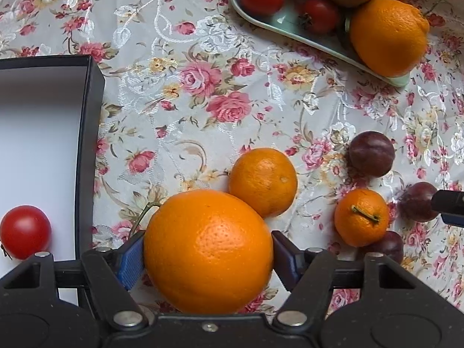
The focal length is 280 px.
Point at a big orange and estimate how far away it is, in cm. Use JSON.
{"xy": [207, 243], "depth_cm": 10.8}
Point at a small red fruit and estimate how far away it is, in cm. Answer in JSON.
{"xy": [321, 15], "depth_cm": 17.4}
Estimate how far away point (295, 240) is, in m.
0.181
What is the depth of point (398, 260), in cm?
16.2
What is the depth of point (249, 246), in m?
0.111
